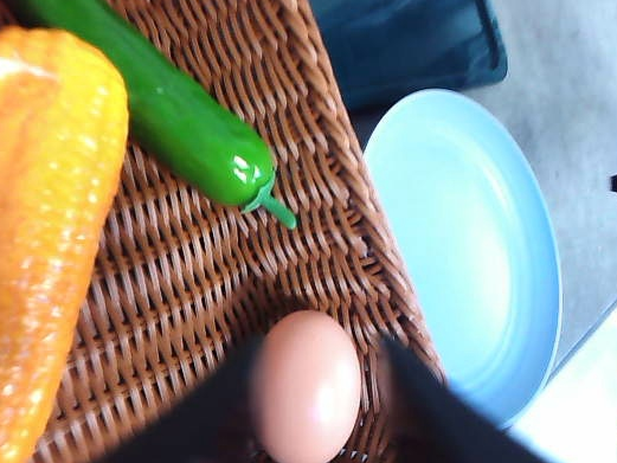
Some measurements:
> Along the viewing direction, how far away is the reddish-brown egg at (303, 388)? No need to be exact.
20 cm
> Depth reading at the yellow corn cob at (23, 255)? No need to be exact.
14 cm
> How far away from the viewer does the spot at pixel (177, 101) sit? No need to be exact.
20 cm
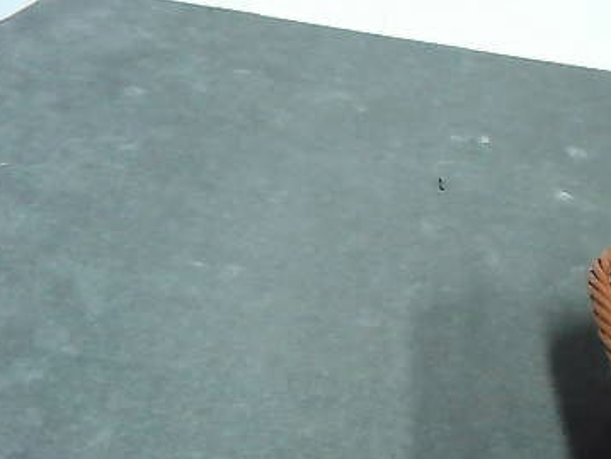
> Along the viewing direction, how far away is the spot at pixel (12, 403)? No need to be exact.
29 cm
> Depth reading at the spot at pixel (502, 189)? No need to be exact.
49 cm
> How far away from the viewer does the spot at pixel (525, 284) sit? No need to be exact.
39 cm
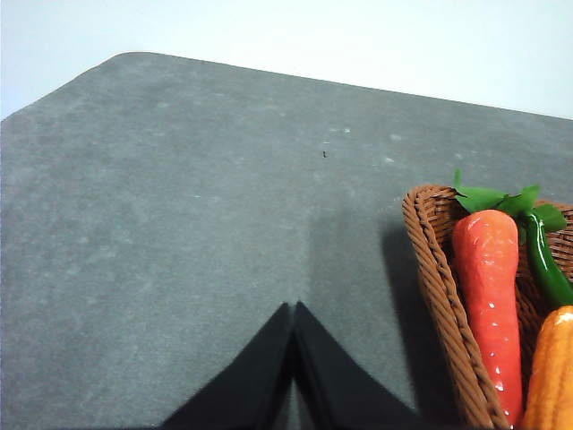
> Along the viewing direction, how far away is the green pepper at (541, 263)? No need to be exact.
29 cm
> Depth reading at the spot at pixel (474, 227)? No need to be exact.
27 cm
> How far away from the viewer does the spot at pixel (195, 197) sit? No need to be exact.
37 cm
